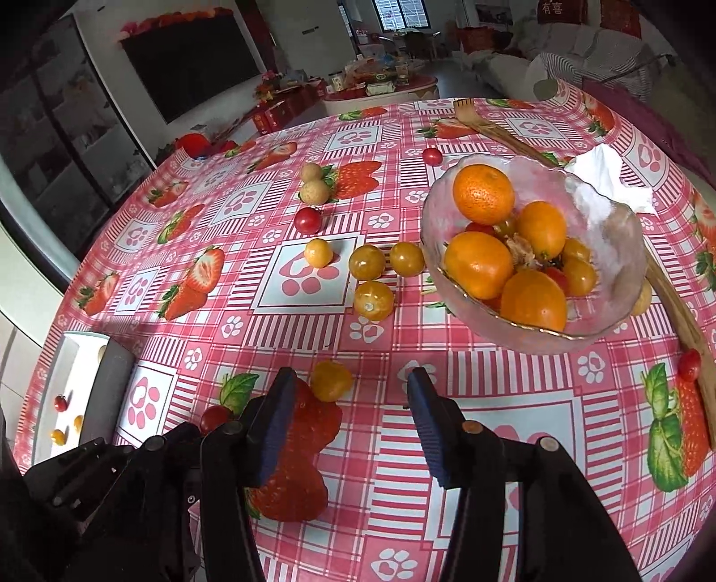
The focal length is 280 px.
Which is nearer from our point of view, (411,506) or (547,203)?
(411,506)

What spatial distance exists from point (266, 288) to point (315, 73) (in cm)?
458.5

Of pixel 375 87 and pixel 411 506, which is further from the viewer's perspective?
pixel 375 87

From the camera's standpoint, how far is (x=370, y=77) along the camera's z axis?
4.025 ft

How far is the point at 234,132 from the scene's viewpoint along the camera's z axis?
6.878 ft

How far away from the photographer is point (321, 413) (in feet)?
0.436

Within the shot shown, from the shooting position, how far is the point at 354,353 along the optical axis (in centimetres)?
14.8

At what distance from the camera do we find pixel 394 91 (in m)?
1.156

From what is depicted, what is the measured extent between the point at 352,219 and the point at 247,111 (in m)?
3.326

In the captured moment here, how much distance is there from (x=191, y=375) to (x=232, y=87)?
340.6 cm

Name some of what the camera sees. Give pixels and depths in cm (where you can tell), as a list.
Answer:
- yellow-orange tomato (331, 381): 12.5 cm
- long wooden backscratcher (671, 300)
- small red tomato (432, 156): 22.5 cm
- crumpled white tissue (613, 179)
- glass bowl (604, 314)

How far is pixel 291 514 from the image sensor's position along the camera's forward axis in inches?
4.09

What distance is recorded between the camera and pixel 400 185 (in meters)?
0.226

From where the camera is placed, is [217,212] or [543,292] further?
[217,212]

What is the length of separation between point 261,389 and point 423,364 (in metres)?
0.093

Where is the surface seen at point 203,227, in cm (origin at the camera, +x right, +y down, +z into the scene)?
(-18.1, -9.7, 29.5)

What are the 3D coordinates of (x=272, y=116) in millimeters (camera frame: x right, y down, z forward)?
(-837, -2012, 2333)

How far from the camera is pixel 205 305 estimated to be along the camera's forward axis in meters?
0.208
